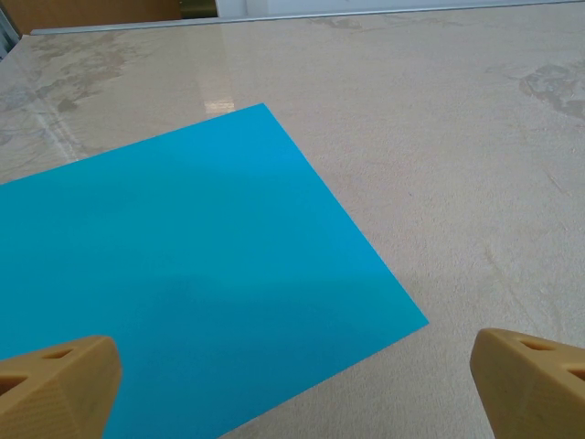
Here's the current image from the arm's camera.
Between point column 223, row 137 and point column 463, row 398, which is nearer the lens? Point column 463, row 398
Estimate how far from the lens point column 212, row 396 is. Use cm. 14.8cm
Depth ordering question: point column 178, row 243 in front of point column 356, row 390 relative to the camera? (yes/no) No
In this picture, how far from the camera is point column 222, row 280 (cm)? 18.1cm
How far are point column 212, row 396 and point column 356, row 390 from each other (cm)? 6.0cm
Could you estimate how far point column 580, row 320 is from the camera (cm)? 16.1cm
